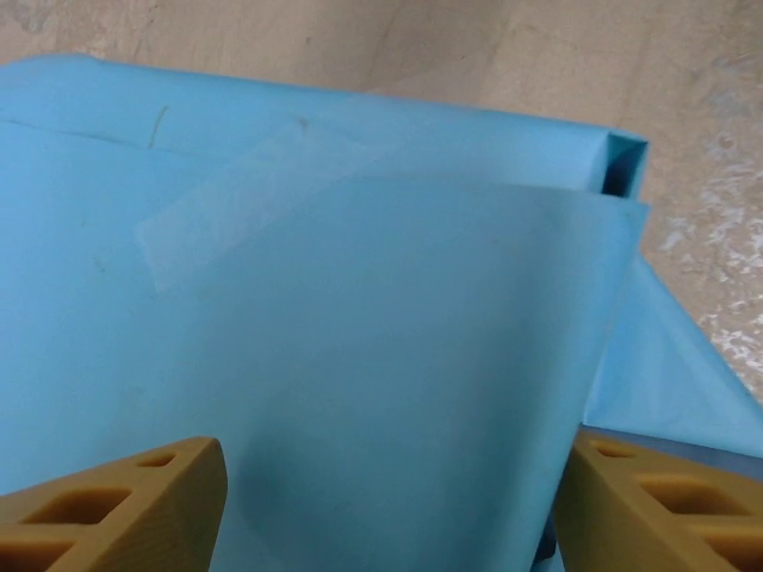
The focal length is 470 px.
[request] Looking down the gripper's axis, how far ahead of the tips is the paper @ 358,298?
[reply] 0.01m.
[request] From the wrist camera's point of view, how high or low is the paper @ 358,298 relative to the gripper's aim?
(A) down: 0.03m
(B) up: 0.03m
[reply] B
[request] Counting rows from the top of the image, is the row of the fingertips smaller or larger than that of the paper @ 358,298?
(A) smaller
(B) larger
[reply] B
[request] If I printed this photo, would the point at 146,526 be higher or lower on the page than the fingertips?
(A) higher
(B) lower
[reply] B
